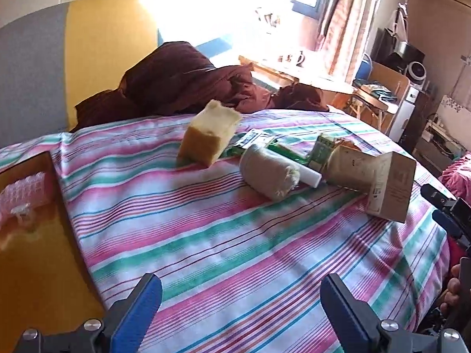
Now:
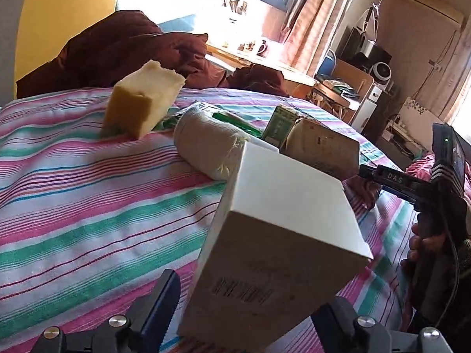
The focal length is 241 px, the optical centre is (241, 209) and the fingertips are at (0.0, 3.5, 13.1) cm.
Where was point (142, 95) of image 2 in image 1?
[211, 134]
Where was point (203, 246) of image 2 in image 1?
[268, 250]
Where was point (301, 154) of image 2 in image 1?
[339, 173]
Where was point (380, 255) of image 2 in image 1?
[400, 256]
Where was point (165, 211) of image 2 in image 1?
[239, 226]
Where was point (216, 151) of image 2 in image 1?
[273, 180]
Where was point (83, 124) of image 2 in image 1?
[161, 154]
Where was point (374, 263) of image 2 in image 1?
[394, 263]
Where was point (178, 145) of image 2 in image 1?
[243, 174]
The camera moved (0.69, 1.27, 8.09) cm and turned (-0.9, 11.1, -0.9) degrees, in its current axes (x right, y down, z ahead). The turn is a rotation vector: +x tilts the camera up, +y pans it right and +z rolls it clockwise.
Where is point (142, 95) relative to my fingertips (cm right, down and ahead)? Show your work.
Match in image 1: (211, 134)
Lens distortion: too large to triangulate
Depth ≈ 22.1 cm
Right of the camera ≈ -10.5 cm
Down from the camera ≈ -12.1 cm
Offset = (right, down, depth) − fingertips = (-10.5, -12.1, 22.1) − (0.0, 3.5, 13.1) = (-10.5, -15.6, 9.0) cm
If I closed now, would that point be between the fingertips? no
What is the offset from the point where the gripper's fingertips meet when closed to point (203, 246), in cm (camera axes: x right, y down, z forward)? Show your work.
Match in image 1: (268, 250)
Lens distortion: too large to triangulate
Depth ≈ 12.2 cm
Right of the camera = (x − centre x) × depth ÷ focal length = (203 − 241) × 12.2 ÷ 241 = -1.9 cm
Down from the camera = (y − centre y) × depth ÷ focal length = (246 − 209) × 12.2 ÷ 241 = 1.9 cm
Offset = (right, down, depth) − fingertips = (-1.9, 1.9, 12.2) − (0.0, 3.5, 13.1) = (-1.9, -1.6, -0.9) cm
If I closed now, would that point be between the fingertips? maybe
